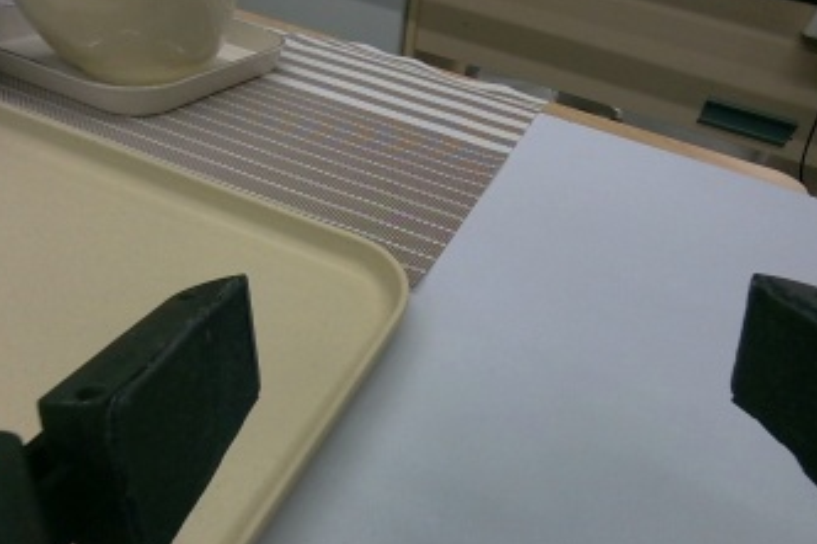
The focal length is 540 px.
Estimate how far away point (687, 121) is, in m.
1.336
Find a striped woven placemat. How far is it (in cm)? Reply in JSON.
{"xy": [360, 139], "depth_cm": 31.8}
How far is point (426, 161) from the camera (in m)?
0.310
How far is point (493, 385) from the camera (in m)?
0.185
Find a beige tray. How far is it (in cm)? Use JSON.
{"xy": [79, 232], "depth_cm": 20.6}
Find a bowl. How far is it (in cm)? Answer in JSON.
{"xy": [134, 23], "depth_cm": 28.2}
